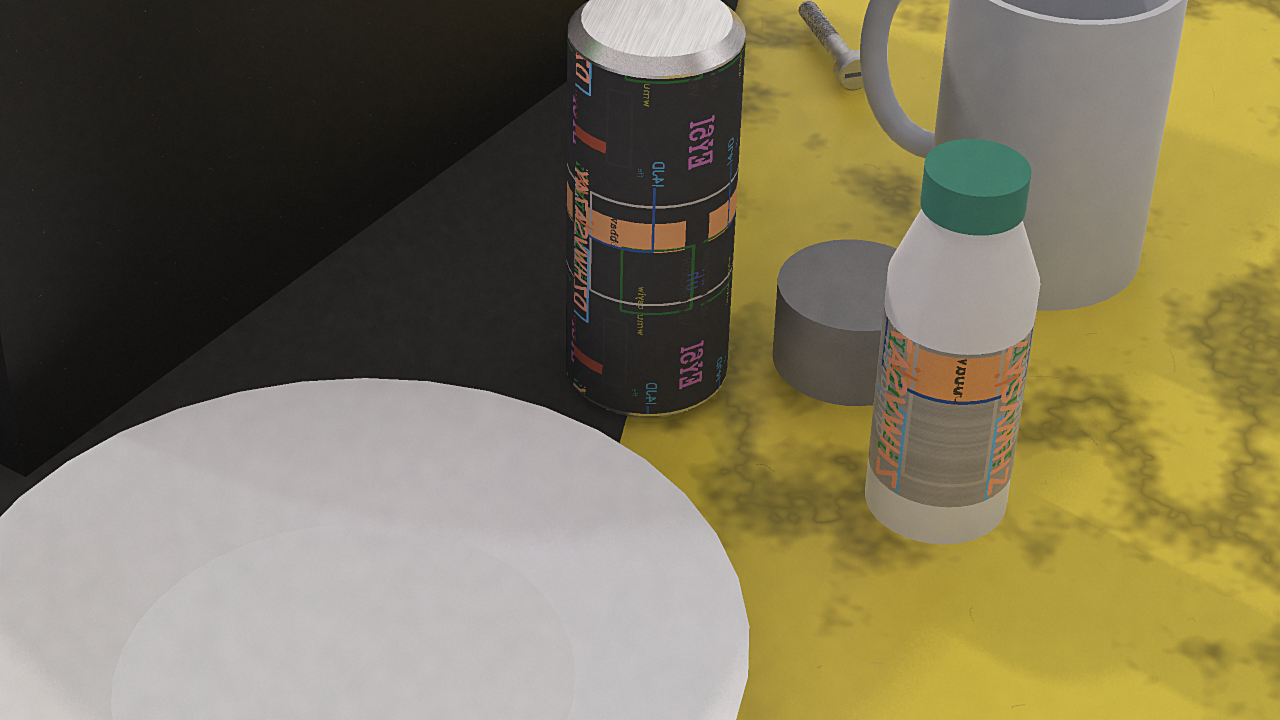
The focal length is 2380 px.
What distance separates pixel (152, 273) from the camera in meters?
Maybe 0.758 meters.
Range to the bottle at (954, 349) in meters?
The depth is 0.683 meters.
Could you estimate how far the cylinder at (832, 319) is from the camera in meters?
Close to 0.766 meters.
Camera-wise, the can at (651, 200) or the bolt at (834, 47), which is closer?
It's the can.
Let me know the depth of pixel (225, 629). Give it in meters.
0.683 meters from the camera.
